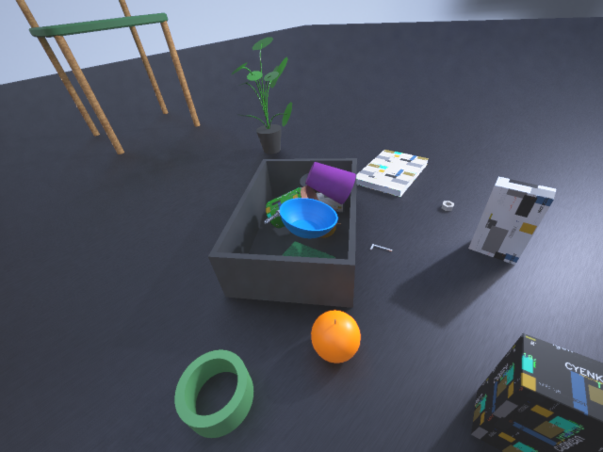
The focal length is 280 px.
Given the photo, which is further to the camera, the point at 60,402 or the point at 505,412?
the point at 60,402

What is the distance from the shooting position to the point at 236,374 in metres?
0.454

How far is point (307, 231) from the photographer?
1.702ft

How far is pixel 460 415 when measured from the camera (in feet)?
1.263

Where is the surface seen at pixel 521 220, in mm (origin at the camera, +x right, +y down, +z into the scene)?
(410, -10, 519)

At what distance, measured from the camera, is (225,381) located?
0.447 meters

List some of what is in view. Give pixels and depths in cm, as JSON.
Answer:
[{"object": "box", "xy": [511, 218], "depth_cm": 52.8}, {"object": "book", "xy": [391, 172], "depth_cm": 85.9}, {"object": "cup", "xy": [331, 182], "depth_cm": 61.0}, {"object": "bowl", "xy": [307, 217], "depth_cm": 61.4}]

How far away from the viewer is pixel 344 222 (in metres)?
0.722

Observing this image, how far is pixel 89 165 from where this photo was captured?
1158 mm

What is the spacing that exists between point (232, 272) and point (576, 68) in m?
2.271

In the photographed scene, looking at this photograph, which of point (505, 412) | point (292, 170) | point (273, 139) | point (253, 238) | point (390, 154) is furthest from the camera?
point (273, 139)

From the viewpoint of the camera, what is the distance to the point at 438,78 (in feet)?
5.580

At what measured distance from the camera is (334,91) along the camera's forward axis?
5.510 ft

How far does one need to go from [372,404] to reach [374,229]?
0.393 m

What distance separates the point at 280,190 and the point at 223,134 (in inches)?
25.27

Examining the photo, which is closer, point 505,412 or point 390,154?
point 505,412

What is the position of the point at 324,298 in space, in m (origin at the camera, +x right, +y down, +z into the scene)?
(0.044, 0.138, 0.527)

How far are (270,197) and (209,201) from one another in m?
0.195
